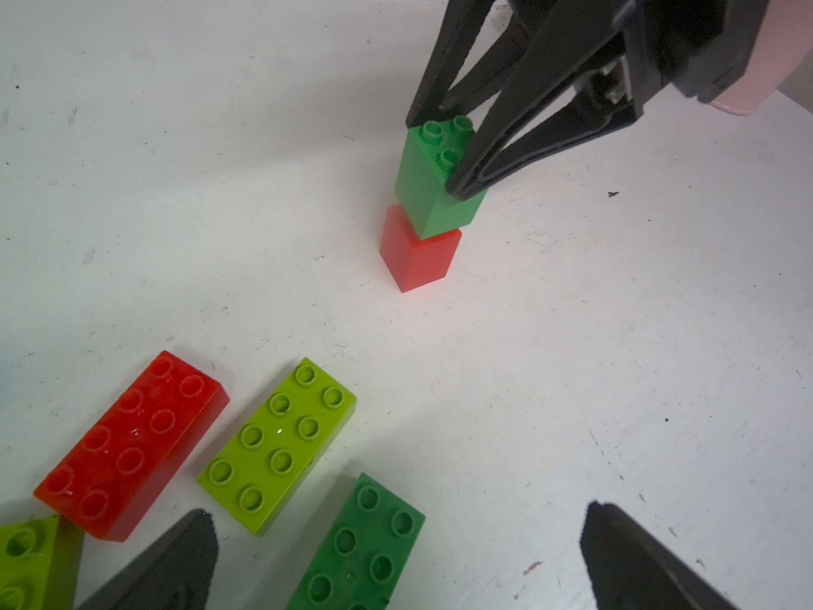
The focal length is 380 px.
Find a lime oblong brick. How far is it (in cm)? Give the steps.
Location: (279, 442)
Opposite edges: (248, 419), (309, 469)
Apparent size = √((309 − 248)² + (469 − 419)²) = 79 px
Physical size ≈ 3.2 cm
Distance = focal length × physical size ÷ apparent size = 380 × 3.2 ÷ 79 = 15.4 cm
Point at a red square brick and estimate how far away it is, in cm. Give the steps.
Location: (418, 252)
Opposite edges: (381, 240), (448, 268)
Apparent size = √((448 − 381)² + (268 − 240)²) = 73 px
Physical size ≈ 4.3 cm
Distance = focal length × physical size ÷ apparent size = 380 × 4.3 ÷ 73 = 22.4 cm
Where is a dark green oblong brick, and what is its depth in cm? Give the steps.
Location: (350, 569)
Opposite edges: (311, 563), (387, 606)
Apparent size = √((387 − 311)² + (606 − 563)²) = 87 px
Physical size ≈ 3.2 cm
Distance = focal length × physical size ÷ apparent size = 380 × 3.2 ÷ 87 = 14.0 cm
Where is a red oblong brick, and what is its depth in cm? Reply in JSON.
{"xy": [133, 448], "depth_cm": 14.7}
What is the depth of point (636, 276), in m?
0.275
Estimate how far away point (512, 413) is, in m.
0.207
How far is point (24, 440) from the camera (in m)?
0.162
